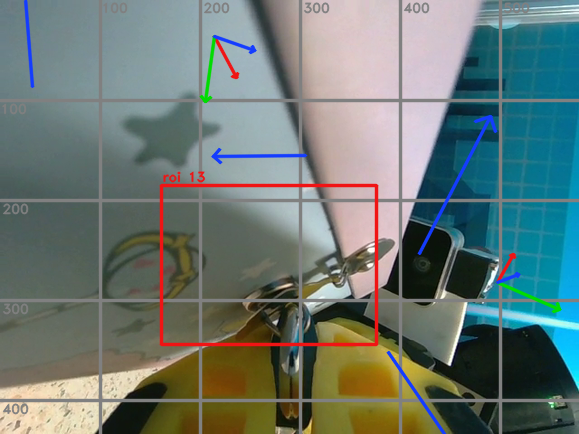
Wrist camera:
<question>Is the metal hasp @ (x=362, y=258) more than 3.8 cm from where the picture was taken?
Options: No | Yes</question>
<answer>Yes</answer>
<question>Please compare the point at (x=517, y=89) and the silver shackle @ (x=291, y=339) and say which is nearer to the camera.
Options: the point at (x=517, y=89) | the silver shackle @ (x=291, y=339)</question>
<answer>the silver shackle @ (x=291, y=339)</answer>
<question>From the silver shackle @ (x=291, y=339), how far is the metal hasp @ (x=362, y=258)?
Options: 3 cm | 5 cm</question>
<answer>3 cm</answer>
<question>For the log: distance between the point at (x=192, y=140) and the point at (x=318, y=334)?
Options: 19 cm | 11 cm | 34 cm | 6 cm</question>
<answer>6 cm</answer>
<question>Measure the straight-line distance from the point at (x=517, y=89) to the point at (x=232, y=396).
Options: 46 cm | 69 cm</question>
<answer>69 cm</answer>
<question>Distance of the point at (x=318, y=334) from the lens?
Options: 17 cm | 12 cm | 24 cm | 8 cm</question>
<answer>8 cm</answer>
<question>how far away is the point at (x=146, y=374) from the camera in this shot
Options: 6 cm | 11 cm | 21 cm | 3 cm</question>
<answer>21 cm</answer>
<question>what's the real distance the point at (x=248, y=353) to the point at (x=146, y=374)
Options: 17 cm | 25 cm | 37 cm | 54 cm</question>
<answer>17 cm</answer>
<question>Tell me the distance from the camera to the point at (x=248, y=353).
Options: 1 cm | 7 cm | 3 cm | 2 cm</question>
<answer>7 cm</answer>
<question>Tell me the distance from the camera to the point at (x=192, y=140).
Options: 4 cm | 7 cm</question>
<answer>4 cm</answer>
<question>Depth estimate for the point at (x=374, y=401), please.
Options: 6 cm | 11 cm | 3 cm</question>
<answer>6 cm</answer>
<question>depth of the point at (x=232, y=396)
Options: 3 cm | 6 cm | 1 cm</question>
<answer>6 cm</answer>
